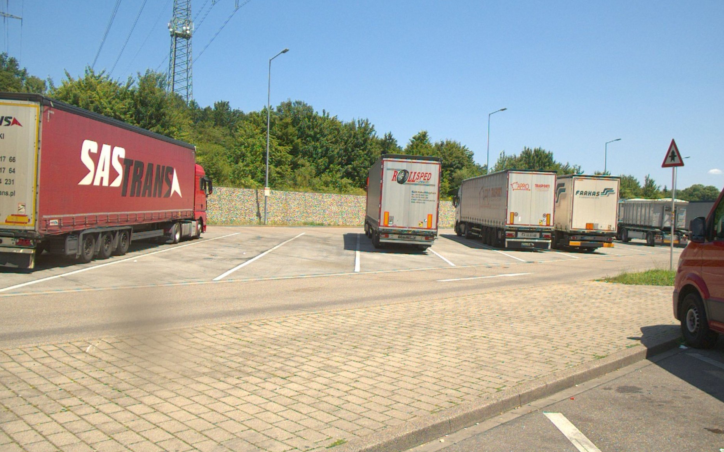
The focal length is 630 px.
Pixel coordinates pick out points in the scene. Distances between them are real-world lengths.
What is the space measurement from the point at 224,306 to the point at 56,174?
767cm

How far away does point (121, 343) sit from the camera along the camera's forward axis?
6763mm

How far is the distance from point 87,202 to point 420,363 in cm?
1376

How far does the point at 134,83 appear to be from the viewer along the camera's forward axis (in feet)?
146

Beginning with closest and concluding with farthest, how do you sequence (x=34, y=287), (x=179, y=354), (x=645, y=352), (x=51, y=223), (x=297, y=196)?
(x=179, y=354) < (x=645, y=352) < (x=34, y=287) < (x=51, y=223) < (x=297, y=196)

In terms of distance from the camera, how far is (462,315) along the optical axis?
370 inches

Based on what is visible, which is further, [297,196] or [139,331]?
[297,196]

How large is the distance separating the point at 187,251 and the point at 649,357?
18235 mm

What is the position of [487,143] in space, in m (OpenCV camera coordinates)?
(13.85, -8.66, 68.92)

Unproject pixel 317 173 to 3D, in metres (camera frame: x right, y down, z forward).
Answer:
(-4.07, -4.52, 56.99)

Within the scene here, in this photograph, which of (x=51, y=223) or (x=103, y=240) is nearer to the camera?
(x=51, y=223)

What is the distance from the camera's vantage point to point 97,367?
571cm

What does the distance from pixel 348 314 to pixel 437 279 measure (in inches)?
312

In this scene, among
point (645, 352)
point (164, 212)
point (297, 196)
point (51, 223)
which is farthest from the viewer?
point (297, 196)

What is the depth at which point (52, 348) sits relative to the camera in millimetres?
6421

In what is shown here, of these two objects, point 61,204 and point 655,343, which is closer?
point 655,343

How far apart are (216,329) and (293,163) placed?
160ft

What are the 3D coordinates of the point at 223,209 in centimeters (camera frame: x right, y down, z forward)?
(-1016, -117, 4614)

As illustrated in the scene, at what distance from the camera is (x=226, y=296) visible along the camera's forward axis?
39.7ft

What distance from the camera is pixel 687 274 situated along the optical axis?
842 cm

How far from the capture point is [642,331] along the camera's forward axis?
8.51 m

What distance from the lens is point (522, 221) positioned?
32002 mm

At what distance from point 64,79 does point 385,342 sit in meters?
41.7
